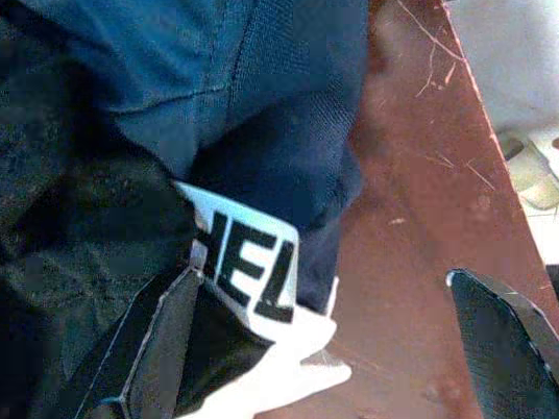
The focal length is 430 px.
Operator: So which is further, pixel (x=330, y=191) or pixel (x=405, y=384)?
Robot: pixel (x=405, y=384)
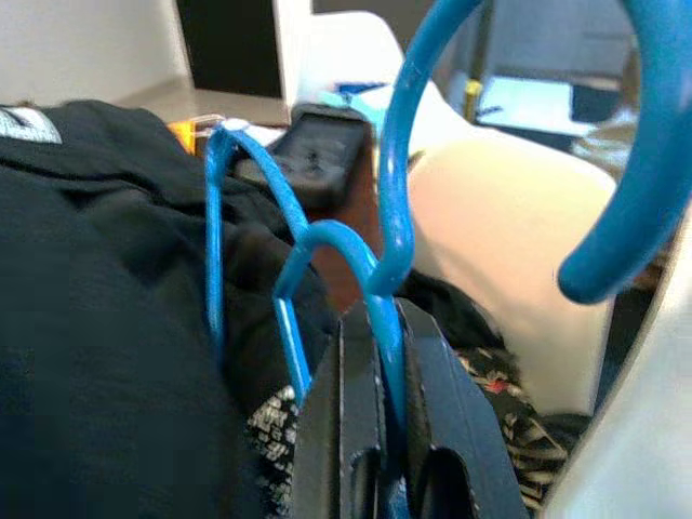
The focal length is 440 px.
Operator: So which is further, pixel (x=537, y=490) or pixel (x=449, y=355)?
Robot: pixel (x=537, y=490)
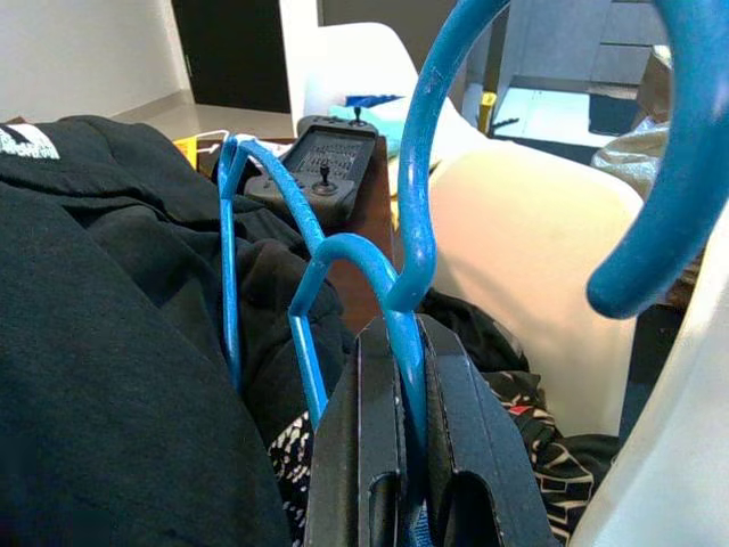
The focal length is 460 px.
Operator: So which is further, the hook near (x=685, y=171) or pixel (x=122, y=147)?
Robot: pixel (x=122, y=147)
